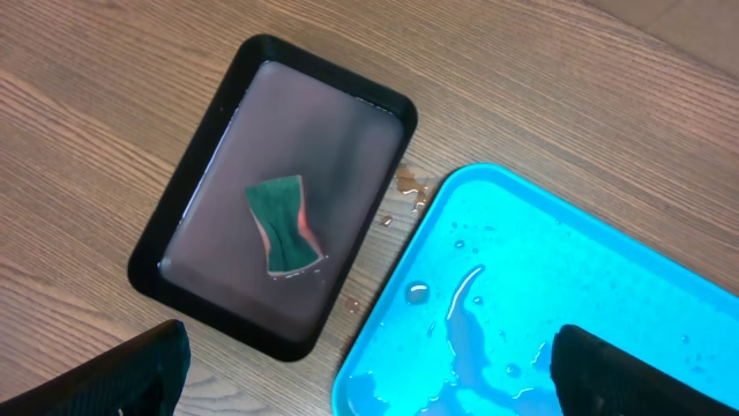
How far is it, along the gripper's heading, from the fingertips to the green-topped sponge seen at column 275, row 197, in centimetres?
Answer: 25.4
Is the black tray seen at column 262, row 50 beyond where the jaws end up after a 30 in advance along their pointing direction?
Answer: Nope.
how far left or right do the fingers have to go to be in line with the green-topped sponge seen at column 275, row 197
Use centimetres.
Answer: left by 9.1
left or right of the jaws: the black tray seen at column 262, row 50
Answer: left
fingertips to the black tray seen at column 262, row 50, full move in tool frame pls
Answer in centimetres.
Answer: left by 11.1, then up by 5.0, then forward by 34.3
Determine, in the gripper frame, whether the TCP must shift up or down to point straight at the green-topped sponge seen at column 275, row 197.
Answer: down
